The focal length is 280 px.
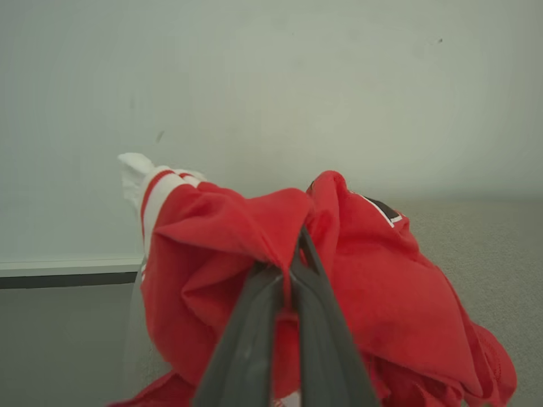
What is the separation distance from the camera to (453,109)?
1.328ft

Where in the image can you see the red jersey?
(388,294)

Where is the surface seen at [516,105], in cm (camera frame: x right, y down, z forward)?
(40.0, -16.3, 40.5)

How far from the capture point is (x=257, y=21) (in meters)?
0.317

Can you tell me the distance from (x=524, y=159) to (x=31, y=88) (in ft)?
2.582

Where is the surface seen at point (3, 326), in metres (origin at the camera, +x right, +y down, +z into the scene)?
(-0.448, 0.205, 0.454)

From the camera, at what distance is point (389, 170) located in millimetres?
470

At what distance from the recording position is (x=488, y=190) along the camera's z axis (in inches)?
20.61

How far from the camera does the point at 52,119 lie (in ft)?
1.182

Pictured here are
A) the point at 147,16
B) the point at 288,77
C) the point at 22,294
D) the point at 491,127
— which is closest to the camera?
the point at 147,16

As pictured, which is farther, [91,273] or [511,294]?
[91,273]

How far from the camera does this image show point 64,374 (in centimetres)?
41.9

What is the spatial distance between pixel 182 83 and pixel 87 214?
10.62 inches

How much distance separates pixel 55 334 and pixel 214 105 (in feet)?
1.517

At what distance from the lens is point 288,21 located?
0.320 meters

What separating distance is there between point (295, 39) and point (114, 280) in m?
0.528

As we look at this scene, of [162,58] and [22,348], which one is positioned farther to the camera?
[22,348]

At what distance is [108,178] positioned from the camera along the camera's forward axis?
42.1cm
